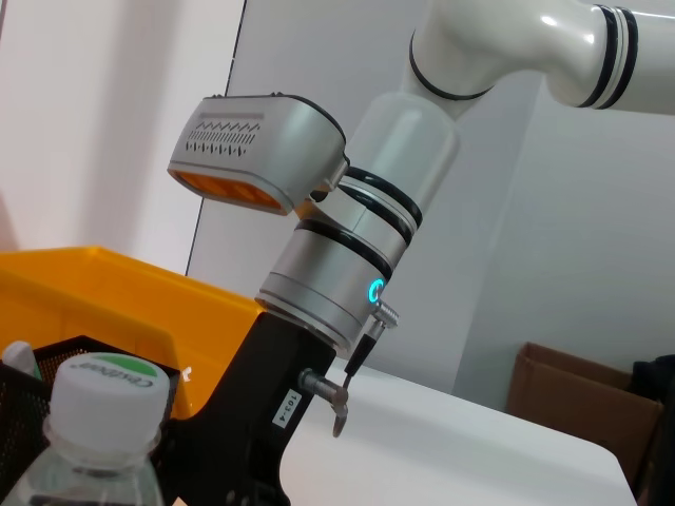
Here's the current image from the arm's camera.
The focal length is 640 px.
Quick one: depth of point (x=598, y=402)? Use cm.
Approx. 244.5 cm.
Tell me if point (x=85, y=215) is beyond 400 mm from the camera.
Yes.
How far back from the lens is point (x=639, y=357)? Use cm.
Approx. 268.6 cm.
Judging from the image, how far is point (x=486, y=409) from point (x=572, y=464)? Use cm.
Approx. 12.8 cm.
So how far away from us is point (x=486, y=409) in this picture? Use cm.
Approx. 80.7 cm.
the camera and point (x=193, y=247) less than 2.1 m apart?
Yes.
